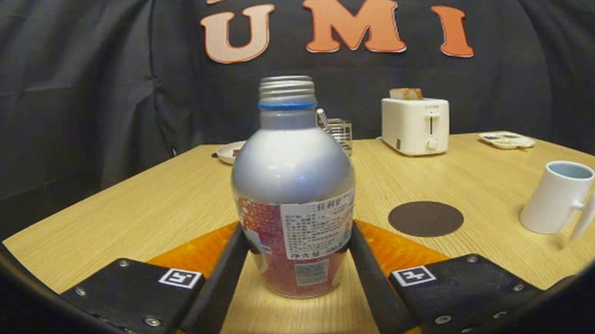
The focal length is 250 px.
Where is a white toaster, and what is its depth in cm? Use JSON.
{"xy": [415, 118], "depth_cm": 53.4}
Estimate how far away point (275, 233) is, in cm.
11.3
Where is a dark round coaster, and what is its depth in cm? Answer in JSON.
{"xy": [422, 218], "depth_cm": 27.0}
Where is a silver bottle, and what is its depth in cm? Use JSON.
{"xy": [292, 175], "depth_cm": 10.5}
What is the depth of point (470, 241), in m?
0.19
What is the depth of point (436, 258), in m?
0.09
